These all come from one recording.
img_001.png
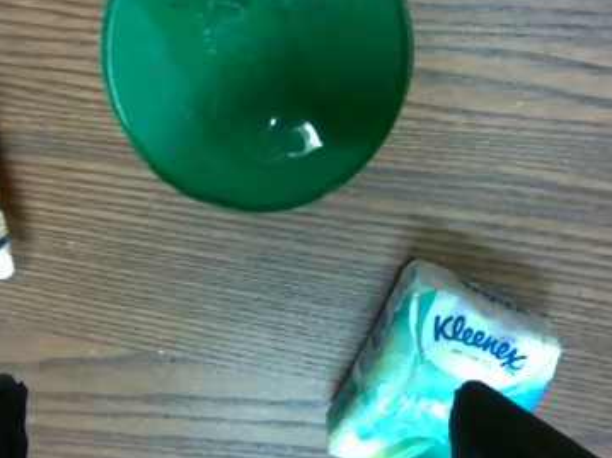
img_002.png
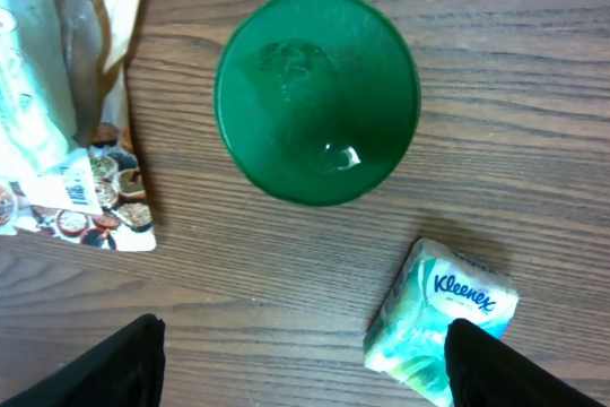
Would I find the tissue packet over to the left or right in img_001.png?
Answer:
right
